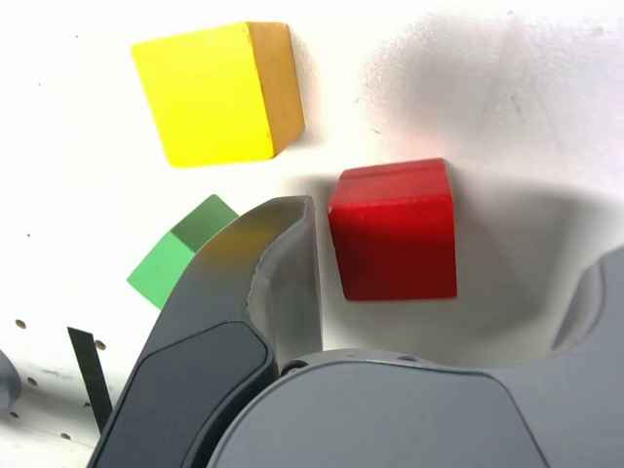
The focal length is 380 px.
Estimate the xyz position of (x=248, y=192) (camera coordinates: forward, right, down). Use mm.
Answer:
(176, -28, -19)

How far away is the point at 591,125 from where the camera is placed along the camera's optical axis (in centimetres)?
13.2

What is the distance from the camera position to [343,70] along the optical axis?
142 millimetres

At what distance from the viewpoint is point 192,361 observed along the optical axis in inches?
2.69

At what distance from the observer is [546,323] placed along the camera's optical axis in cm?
17.3

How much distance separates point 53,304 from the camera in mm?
251

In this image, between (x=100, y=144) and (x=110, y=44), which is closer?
(x=110, y=44)

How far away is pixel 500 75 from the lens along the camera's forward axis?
0.131 metres

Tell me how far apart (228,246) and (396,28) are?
9.7 cm

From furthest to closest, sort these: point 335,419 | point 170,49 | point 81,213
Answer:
point 81,213 > point 170,49 > point 335,419

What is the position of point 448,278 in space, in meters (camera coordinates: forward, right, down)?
(0.128, 0.047, 0.015)

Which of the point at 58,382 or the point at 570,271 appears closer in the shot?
the point at 570,271

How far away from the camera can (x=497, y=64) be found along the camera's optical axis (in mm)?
129

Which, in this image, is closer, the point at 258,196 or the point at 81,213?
the point at 258,196

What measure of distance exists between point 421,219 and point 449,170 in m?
0.040

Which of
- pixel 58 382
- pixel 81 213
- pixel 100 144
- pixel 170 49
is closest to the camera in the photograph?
pixel 170 49

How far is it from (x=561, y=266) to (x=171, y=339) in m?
0.158

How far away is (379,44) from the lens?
0.442 ft

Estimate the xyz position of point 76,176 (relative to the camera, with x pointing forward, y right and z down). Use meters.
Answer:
(0.195, -0.120, -0.030)

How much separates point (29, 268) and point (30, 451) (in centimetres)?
25.1

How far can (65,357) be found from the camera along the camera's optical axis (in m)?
0.277

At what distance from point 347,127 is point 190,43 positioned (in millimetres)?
66

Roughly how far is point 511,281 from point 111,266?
0.694ft
